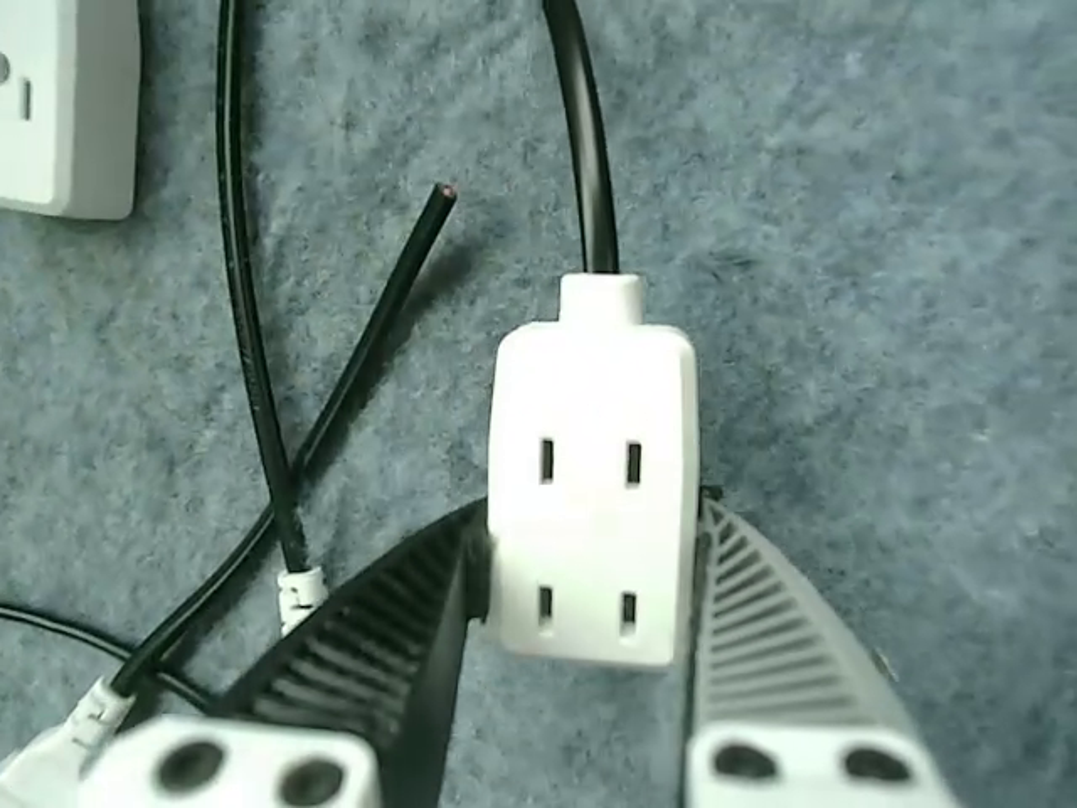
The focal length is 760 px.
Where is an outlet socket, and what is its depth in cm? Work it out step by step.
Position in the image: (593, 430)
Opposite edges: (586, 658), (600, 274)
Size in pixels = sqrt((600 - 586)^2 + (658 - 274)^2) = 384 px
Actual size ≈ 5.5 cm
Depth = focal length * actual size / size in pixels = 760 * 5.5 / 384 = 10.9 cm
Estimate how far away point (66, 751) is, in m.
0.166
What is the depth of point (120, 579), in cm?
16.9
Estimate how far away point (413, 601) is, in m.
0.101
